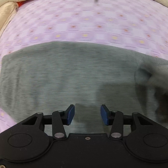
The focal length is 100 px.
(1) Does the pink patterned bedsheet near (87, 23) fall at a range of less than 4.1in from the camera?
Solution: no
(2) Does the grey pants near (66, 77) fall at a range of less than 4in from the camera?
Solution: no
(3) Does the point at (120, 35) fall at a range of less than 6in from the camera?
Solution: no
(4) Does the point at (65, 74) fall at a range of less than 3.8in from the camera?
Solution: no
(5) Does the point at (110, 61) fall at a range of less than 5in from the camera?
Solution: no
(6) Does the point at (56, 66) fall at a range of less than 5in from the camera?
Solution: no
